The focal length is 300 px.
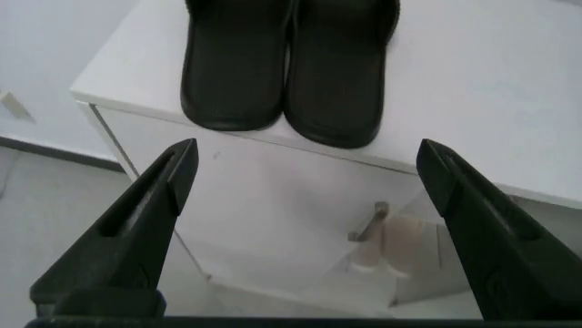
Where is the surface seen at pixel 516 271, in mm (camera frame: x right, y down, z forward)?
(54, 26, 69)

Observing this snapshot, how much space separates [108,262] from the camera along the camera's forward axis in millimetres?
65

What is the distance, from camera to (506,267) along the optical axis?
0.241 ft

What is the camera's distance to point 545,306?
62 mm

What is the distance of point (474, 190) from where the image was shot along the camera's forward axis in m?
0.090

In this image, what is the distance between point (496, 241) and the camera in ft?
0.252

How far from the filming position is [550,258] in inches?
2.69

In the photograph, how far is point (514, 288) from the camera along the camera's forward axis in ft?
0.231

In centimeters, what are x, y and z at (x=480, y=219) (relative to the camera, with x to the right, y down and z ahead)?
(5.4, 1.6, 8.4)

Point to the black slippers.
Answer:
(284, 63)

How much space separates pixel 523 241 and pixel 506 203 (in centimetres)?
1.4

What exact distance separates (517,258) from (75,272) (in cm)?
9.9

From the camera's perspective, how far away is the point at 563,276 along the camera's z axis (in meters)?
0.064

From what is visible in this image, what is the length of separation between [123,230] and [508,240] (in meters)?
0.099
